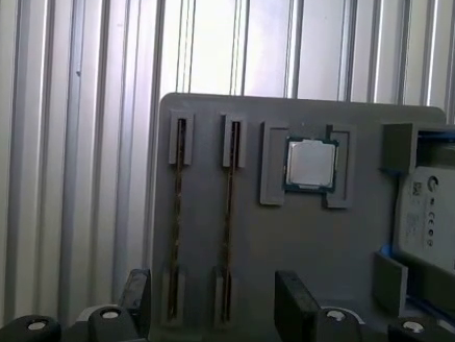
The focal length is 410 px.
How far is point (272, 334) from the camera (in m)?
0.297
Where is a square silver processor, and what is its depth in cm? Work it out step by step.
Location: (311, 159)
Endpoints: (310, 140), (310, 189)
Apparent span = 189 - 140 = 49 px
Real span ~ 3.4 cm
Distance from the camera = focal length * real span / apparent span = 410 * 3.4 / 49 = 28.4 cm
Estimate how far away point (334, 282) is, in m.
0.296
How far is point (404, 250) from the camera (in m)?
0.277
